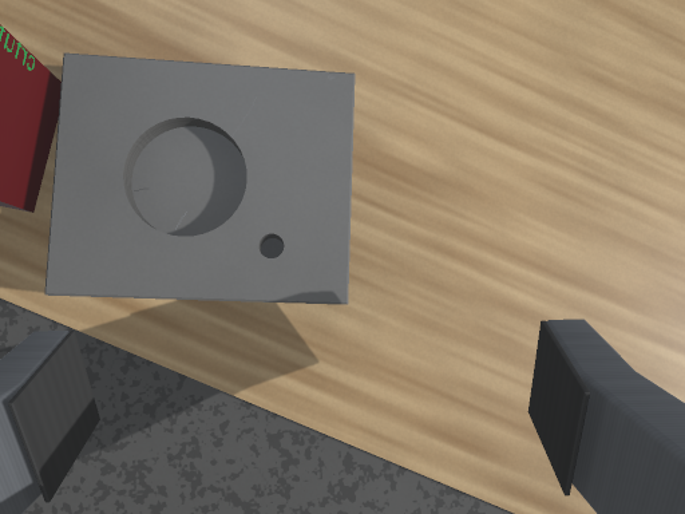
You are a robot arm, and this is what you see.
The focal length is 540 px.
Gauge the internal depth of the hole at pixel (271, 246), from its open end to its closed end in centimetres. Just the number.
0.9
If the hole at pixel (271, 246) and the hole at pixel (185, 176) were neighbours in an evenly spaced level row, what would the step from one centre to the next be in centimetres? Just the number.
2.6
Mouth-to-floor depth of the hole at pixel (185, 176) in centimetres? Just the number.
0.7
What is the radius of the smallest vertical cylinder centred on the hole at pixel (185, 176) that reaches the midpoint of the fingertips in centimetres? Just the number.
5.2
